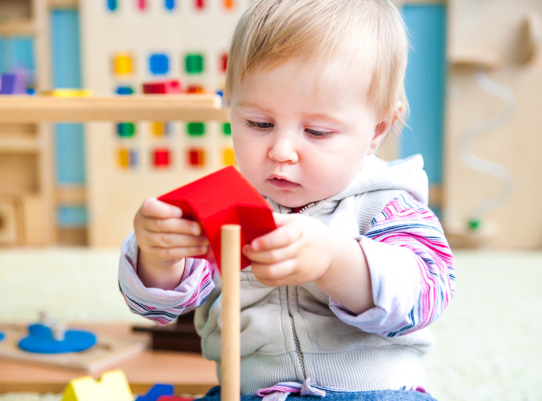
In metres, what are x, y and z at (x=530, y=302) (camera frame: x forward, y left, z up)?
(1.62, -0.71, -0.28)

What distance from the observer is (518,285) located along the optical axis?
5.90 ft

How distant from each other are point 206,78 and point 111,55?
1.33 feet

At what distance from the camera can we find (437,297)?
0.55 metres

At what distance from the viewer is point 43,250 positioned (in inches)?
95.3

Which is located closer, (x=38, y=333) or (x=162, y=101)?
(x=162, y=101)

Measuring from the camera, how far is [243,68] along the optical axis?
0.57m

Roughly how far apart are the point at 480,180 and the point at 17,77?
1.86 meters

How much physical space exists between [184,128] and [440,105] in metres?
1.07

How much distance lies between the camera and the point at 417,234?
580mm

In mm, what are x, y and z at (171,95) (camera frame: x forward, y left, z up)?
(979, 164, 173)

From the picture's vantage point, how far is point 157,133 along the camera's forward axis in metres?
2.48

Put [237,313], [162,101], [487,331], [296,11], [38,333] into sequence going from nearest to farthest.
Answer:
[237,313] < [296,11] < [162,101] < [38,333] < [487,331]

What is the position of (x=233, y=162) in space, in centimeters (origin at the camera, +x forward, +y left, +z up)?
(247, 16, 16)

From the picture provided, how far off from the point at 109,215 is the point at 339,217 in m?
2.00

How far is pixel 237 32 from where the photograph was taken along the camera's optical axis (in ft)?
1.98

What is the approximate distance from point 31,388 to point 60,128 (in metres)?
1.81

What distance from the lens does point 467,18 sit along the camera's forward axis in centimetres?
234

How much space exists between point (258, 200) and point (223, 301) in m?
0.07

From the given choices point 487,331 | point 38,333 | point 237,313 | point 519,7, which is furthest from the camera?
point 519,7

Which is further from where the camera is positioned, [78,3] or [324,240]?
[78,3]

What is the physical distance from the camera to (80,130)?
2600mm

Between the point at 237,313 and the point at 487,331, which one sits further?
the point at 487,331
